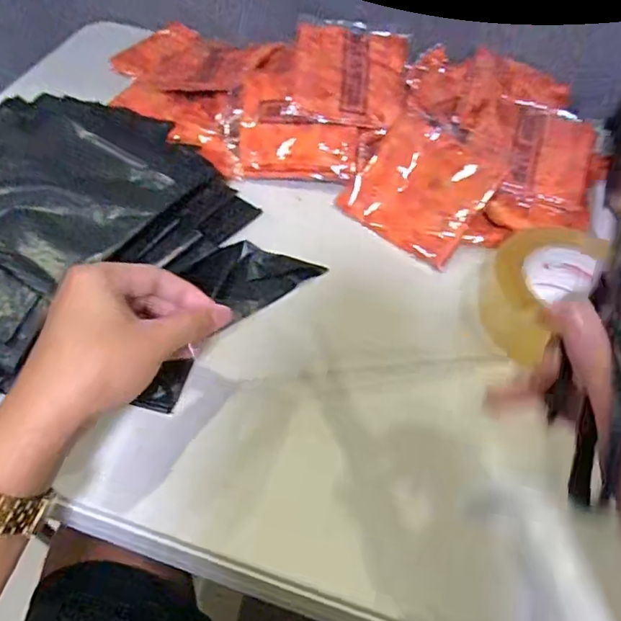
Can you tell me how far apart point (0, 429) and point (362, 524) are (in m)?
0.229

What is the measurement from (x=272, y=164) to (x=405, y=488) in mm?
347

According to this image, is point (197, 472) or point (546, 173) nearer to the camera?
point (197, 472)

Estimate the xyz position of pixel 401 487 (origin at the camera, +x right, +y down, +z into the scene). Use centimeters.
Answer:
(6.4, 12.4, 38.7)

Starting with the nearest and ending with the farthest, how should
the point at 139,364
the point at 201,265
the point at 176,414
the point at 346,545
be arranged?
1. the point at 139,364
2. the point at 346,545
3. the point at 176,414
4. the point at 201,265

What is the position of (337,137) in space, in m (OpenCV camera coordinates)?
(0.028, -0.179, 0.568)

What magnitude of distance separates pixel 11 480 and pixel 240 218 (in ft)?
1.049

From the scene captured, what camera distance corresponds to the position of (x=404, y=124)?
568mm

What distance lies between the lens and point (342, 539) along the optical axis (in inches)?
14.45

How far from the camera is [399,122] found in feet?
1.866

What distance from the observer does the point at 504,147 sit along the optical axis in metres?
0.561

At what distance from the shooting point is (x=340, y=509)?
0.379 meters

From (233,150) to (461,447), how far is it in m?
0.367

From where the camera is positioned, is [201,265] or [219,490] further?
[201,265]

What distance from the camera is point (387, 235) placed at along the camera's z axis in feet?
1.754

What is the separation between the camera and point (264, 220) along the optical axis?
54.4 centimetres

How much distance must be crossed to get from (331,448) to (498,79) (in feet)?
1.532

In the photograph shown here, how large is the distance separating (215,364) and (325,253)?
0.159 meters

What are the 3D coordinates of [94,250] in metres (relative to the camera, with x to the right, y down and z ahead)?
(-0.156, -0.044, 0.399)

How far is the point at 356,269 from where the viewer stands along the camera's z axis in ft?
1.663

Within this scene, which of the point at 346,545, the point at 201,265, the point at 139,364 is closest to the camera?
the point at 139,364

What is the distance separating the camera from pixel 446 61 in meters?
0.628

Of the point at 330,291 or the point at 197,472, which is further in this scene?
the point at 330,291
